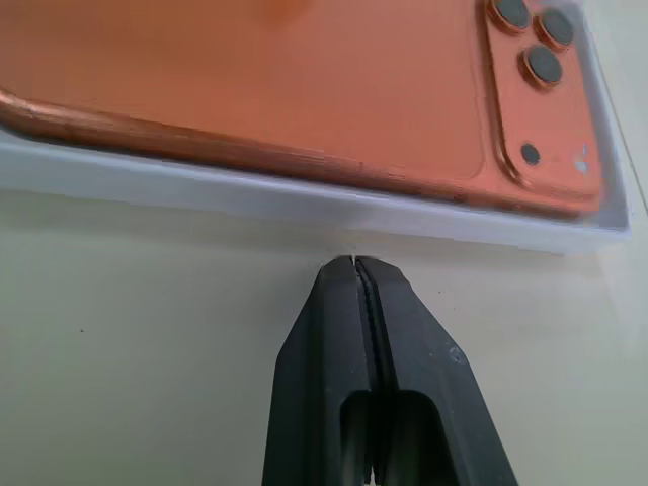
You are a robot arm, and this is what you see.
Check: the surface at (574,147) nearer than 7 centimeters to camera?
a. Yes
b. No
b.

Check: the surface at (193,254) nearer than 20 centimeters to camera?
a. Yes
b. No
a.

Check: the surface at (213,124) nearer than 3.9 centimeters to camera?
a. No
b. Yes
a.

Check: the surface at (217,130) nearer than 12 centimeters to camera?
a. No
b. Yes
b.

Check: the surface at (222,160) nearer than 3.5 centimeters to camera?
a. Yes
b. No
b.

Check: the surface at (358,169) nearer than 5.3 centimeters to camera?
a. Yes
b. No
b.

